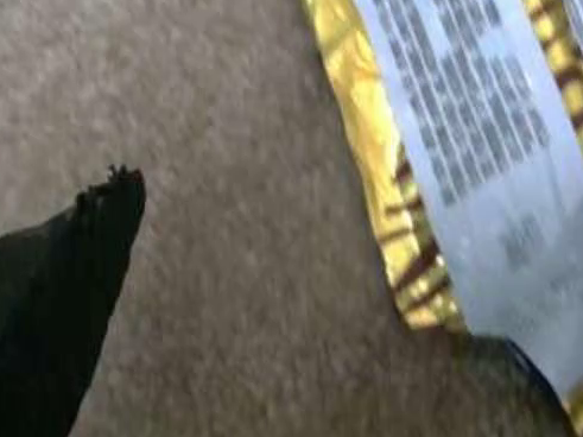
How far is the snack wrapper at column 464, row 73 from where the picture was taken?
a. 21.6 cm
b. 13.1 cm
Answer: b. 13.1 cm
What is the distance between the camera and the spot at pixel column 159, row 165?
a. 21.8 cm
b. 5.7 cm
c. 8.9 cm
d. 13.9 cm
Answer: d. 13.9 cm
How far is the snack wrapper at column 464, row 73 from the spot at pixel column 551, row 36?
a. 2.0 cm
b. 3.2 cm
Answer: a. 2.0 cm
What's the as-the-crow-flies distance from the spot at pixel column 7, row 43 to the spot at pixel column 159, row 165?
a. 2.2 cm
b. 4.7 cm
c. 1.1 cm
Answer: b. 4.7 cm
